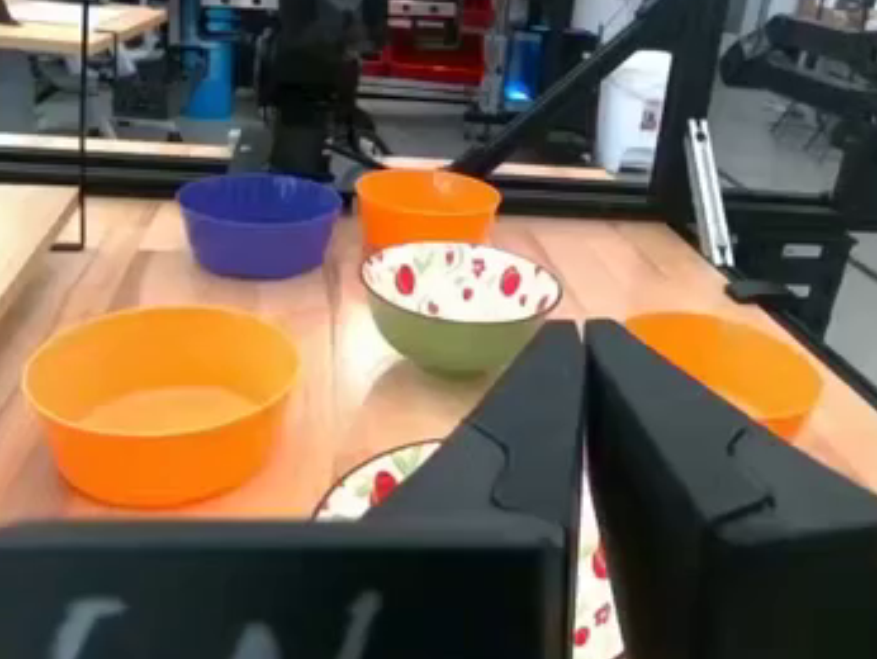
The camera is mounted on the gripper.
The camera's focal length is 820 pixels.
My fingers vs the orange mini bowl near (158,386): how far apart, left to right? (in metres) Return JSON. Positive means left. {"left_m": 0.199}
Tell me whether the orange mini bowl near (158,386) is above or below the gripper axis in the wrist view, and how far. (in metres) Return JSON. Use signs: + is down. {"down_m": 0.176}
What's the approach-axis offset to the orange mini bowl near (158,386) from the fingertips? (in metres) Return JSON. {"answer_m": 0.282}
